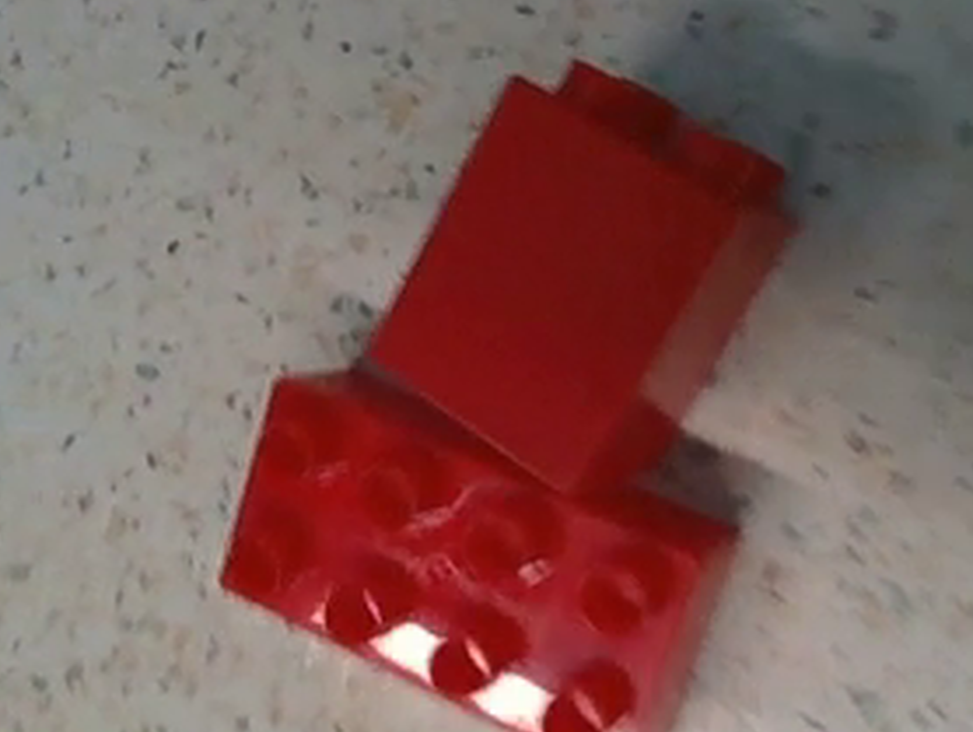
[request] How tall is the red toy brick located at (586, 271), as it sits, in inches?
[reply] 1.2 in.
